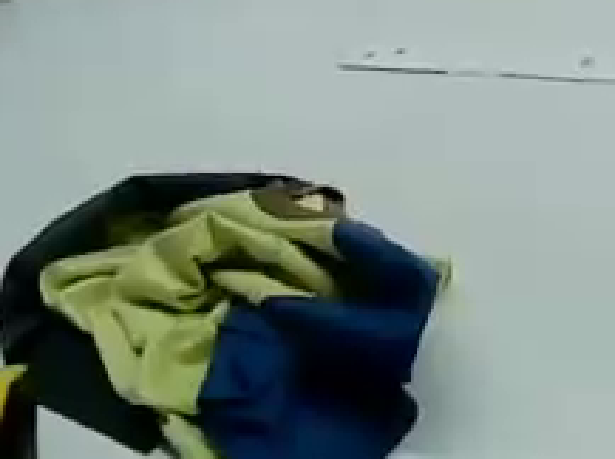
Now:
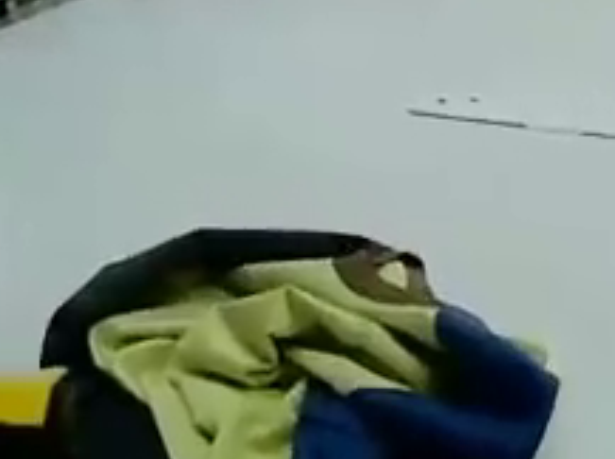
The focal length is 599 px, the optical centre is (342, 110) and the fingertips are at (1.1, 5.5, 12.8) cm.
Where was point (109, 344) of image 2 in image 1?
[56, 285]
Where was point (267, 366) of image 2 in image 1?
[195, 290]
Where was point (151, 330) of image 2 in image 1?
[93, 268]
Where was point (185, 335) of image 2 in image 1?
[122, 270]
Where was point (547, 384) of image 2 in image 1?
[431, 277]
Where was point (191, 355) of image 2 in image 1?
[127, 286]
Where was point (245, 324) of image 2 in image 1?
[173, 252]
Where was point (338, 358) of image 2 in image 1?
[255, 275]
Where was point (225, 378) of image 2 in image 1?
[159, 304]
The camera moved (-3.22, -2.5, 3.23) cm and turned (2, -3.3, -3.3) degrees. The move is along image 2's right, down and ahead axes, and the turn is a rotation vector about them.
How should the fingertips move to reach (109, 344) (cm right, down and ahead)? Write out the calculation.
Same point in image 1: (56, 285)
Lens distortion: too large to triangulate
Depth by eye ≈ 32.7 cm
Right of the camera ≈ -14.3 cm
Down from the camera ≈ 14.3 cm
Offset = (right, down, depth) - fingertips = (-14.3, 14.3, 32.7) - (1.1, 5.5, 12.8) = (-15.4, 8.8, 19.9) cm
Would the fingertips close on that exact spot? no
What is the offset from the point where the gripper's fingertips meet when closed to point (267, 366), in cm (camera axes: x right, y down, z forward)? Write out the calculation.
Same point in image 1: (195, 290)
Lens distortion: too large to triangulate
Depth by eye ≈ 29.4 cm
Right of the camera ≈ -4.0 cm
Down from the camera ≈ 13.5 cm
Offset = (right, down, depth) - fingertips = (-4.0, 13.5, 29.4) - (1.1, 5.5, 12.8) = (-5.1, 8.0, 16.6) cm
Would the fingertips close on that exact spot? no
